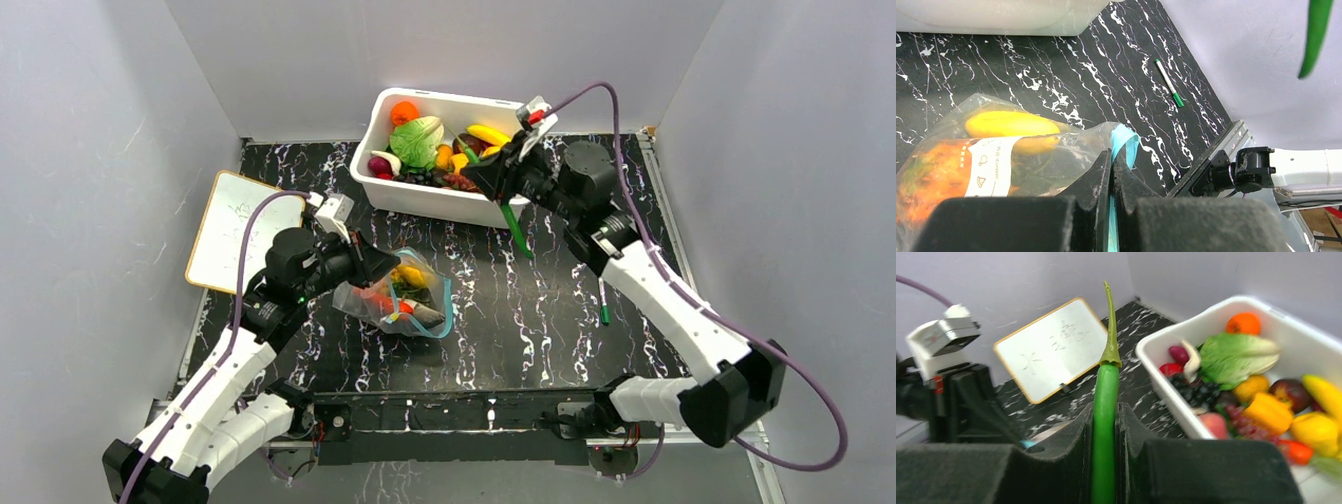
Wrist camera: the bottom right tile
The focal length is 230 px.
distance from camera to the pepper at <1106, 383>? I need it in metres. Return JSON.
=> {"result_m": 0.126}
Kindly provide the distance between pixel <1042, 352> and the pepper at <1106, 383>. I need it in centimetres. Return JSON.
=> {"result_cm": 56.4}
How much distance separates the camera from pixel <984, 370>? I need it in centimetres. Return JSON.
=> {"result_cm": 28.6}
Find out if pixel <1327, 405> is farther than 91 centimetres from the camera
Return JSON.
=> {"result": false}
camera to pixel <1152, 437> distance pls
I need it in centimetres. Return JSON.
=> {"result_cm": 8.7}
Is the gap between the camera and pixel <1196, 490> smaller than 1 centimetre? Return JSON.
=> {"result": false}
